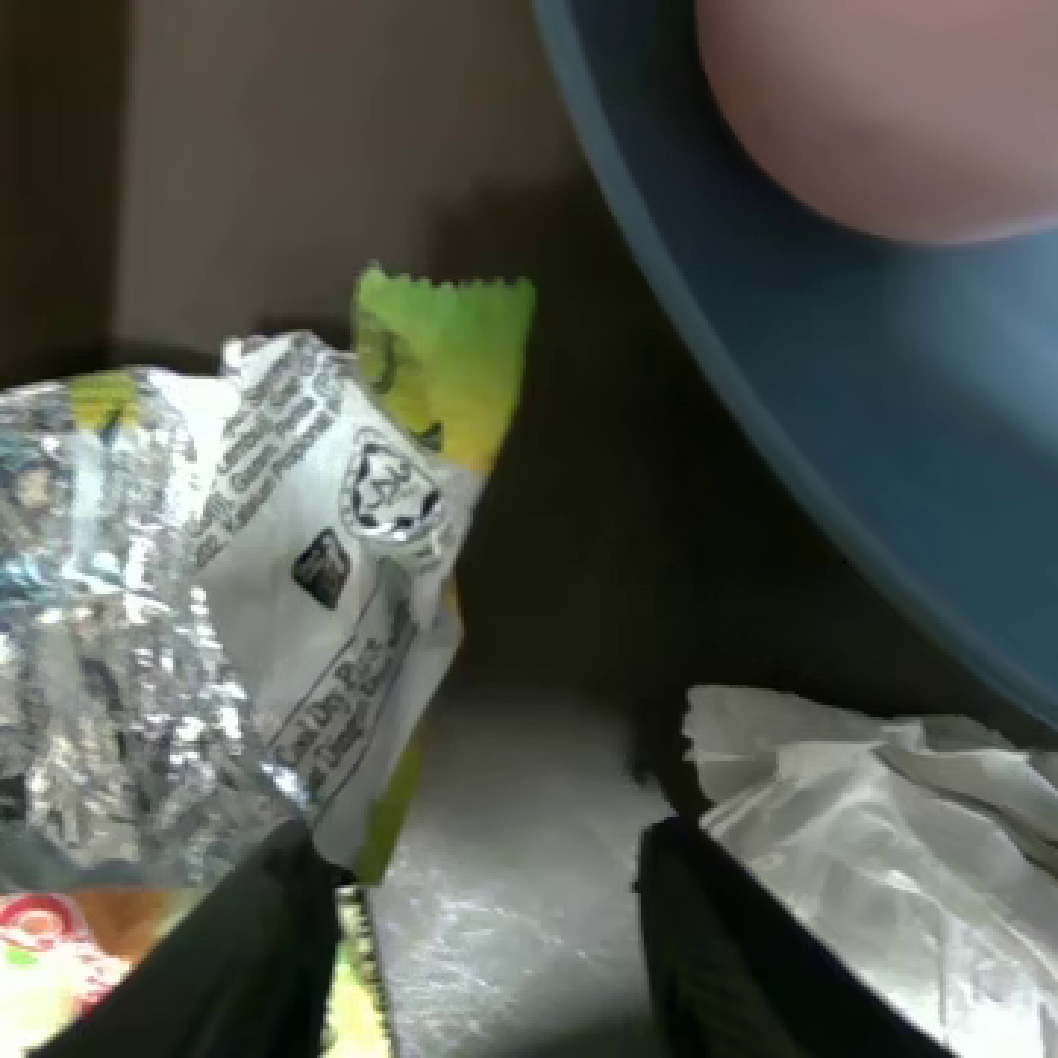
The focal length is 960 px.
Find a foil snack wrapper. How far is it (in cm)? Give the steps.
Position in the image: (107, 780)
Endpoints: (88, 381), (109, 887)
Size in pixels = √((109 - 88)² + (887 - 381)²) = 506 px
Actual size ≈ 5.7 cm
Depth = focal length · actual size / size in pixels = 960 · 5.7 / 506 = 10.8 cm
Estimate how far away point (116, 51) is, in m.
0.120
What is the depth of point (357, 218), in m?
0.122
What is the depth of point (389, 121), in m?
0.121
